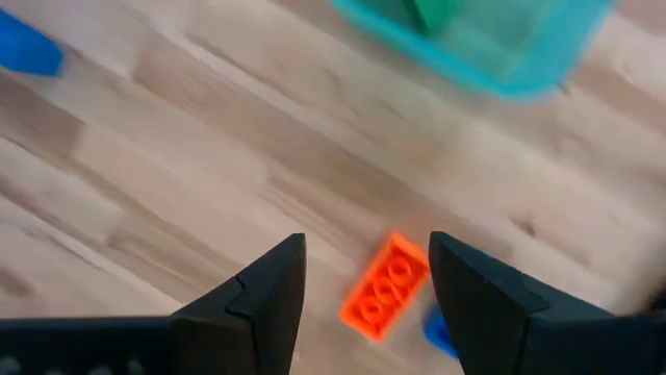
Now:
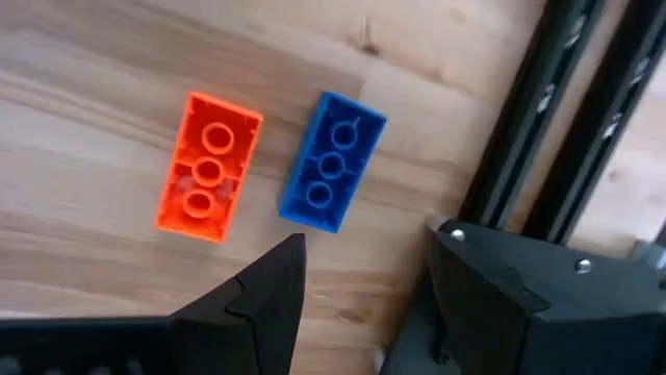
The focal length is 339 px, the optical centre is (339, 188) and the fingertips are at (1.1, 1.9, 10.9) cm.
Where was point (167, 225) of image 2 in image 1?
[347, 319]
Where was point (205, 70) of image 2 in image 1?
[400, 217]
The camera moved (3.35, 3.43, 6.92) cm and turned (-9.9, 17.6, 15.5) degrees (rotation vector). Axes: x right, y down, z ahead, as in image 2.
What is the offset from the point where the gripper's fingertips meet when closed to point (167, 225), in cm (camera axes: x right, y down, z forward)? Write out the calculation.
Match in image 1: (347, 319)
Lens distortion: small
Corrected for the turn = (347, 319) rotated by (9.9, -17.6, -15.5) degrees = (270, 265)
Shift in x = 270 - 167 = 103 px
Pixels from centre = 270 - 339 = -69 px
Depth = (focal length × move right - pixels from centre × move ahead) / shift = (339 × 3.35 - (-69) × 6.92) / 103 = (1135.65 - (-477.48)) / 103 = 1613.13 / 103 = 15.7 cm
Right of the camera = (x - centre x) × depth / focal length = (167 - 339) × 15.7 / 339 = -8.0 cm
Down from the camera = (y - centre y) × depth / focal length = (225 - 188) × 15.7 / 339 = 1.7 cm
Offset = (right, down, depth) - fingertips = (-8.0, 1.7, 15.7) - (1.1, 1.9, 10.9) = (-9.1, -0.2, 4.8) cm
Between the fingers? no
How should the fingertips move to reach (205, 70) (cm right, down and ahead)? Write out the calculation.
Match in image 1: (400, 217)
Lens distortion: small
Corrected for the turn = (400, 217) rotated by (9.9, -17.6, -15.5) degrees = (294, 155)
Shift in x = 294 - 205 = 89 px
Pixels from centre = 294 - 339 = -45 px
Depth = (focal length × move right - pixels from centre × move ahead) / shift = (339 × 3.35 - (-45) × 6.92) / 89 = (1135.65 - (-311.4)) / 89 = 1447.05 / 89 = 16.3 cm
Right of the camera = (x - centre x) × depth / focal length = (205 - 339) × 16.3 / 339 = -6.4 cm
Down from the camera = (y - centre y) × depth / focal length = (70 - 188) × 16.3 / 339 = -5.7 cm
Offset = (right, down, depth) - fingertips = (-6.4, -5.7, 16.3) - (1.1, 1.9, 10.9) = (-7.5, -7.6, 5.4) cm
Between the fingers? no
